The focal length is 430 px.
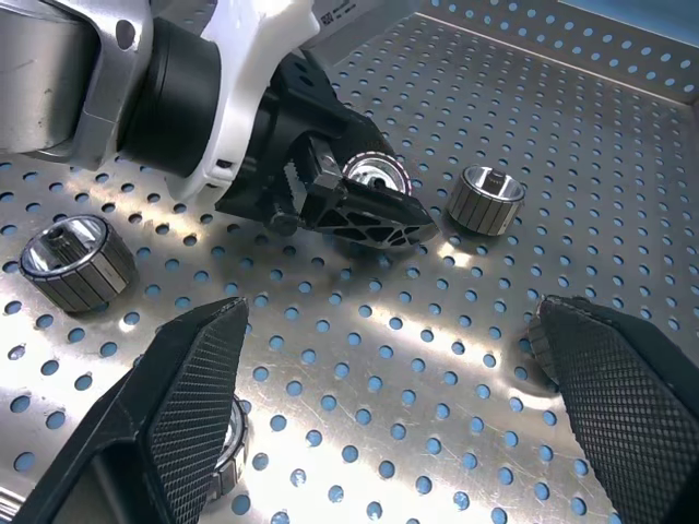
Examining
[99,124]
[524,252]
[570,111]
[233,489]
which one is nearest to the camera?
[99,124]

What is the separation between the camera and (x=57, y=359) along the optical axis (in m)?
0.173

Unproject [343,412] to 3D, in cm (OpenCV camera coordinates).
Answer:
(0.0, 6.2, 17.8)

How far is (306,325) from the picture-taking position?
0.644 feet

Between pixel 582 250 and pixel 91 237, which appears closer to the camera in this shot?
pixel 91 237

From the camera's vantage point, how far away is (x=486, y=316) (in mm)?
216

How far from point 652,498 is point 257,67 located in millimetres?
139

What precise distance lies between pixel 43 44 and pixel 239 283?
0.121 m

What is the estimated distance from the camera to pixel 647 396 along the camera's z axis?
0.220ft

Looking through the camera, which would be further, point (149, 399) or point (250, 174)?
point (250, 174)

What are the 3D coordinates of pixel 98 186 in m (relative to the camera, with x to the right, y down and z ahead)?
(-0.127, -0.039, 0.225)

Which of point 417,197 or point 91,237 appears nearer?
point 91,237

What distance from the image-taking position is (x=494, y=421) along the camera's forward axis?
18.6 centimetres

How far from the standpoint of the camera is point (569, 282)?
23.8 cm

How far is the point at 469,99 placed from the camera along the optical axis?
1.038 ft

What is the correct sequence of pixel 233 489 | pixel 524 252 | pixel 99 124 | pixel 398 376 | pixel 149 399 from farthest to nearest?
1. pixel 524 252
2. pixel 398 376
3. pixel 233 489
4. pixel 99 124
5. pixel 149 399

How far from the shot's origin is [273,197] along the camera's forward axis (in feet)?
0.553

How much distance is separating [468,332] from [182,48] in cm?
16.7

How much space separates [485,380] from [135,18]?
0.621ft

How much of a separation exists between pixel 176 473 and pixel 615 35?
17.39 inches

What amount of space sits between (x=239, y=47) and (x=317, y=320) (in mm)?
116

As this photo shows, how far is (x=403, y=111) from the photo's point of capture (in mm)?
297

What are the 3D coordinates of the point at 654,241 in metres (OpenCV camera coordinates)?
(0.196, -0.012, 0.269)
